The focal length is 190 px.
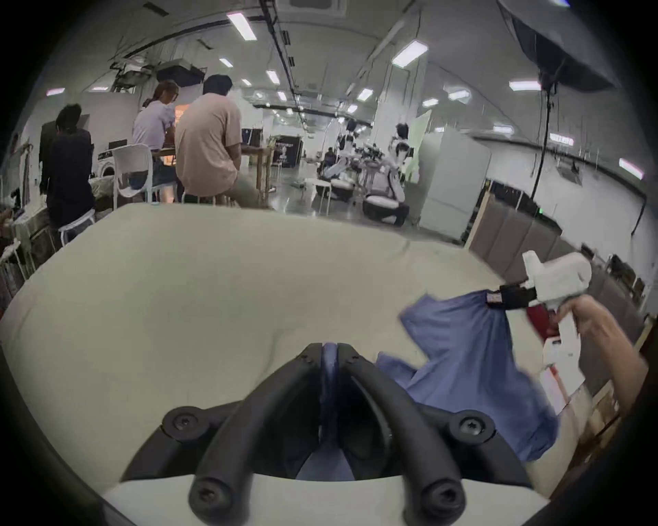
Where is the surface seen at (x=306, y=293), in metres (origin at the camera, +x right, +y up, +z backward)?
(-0.048, -0.063, -0.398)

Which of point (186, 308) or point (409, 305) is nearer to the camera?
point (186, 308)

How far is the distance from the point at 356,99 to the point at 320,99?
1.25 metres

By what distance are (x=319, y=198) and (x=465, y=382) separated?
11.320 ft

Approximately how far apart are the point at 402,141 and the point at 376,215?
1173 mm

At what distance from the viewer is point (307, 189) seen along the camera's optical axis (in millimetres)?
3702

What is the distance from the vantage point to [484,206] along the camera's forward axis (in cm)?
86.6

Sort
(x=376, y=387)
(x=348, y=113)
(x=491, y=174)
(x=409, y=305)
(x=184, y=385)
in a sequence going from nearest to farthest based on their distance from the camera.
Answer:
(x=376, y=387)
(x=184, y=385)
(x=409, y=305)
(x=491, y=174)
(x=348, y=113)

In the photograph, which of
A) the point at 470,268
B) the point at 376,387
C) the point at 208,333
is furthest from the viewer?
the point at 470,268

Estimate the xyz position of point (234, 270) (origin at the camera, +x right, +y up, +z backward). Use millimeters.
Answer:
(-214, -15, -407)

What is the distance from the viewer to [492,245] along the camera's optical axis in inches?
32.04

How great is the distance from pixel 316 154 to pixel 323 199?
12.248 feet

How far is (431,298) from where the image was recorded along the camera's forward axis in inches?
19.04

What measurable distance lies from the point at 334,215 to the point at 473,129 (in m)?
7.38

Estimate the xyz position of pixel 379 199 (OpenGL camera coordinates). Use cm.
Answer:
(74.0, 95.8, -273.4)

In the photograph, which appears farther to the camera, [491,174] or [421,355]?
[491,174]

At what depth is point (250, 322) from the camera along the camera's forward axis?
0.988 ft

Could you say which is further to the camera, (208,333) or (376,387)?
(208,333)

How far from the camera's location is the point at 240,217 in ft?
2.22

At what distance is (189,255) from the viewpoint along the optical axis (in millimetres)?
408

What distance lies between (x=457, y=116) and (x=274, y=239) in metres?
8.32

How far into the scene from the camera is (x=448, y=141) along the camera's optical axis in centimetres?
219.5

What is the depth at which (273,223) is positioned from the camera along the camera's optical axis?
686 millimetres
